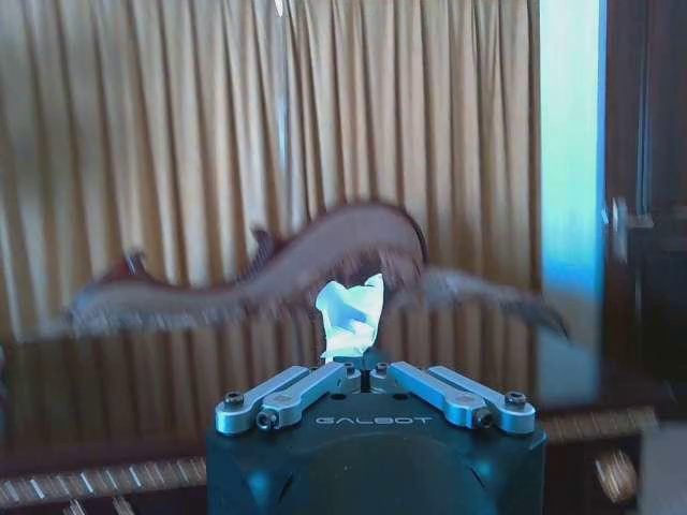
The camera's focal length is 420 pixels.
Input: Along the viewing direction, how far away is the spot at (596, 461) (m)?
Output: 0.46 m
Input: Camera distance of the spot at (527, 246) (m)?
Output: 2.74 m
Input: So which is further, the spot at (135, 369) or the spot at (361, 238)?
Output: The spot at (361, 238)
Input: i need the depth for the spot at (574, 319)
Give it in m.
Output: 2.07 m
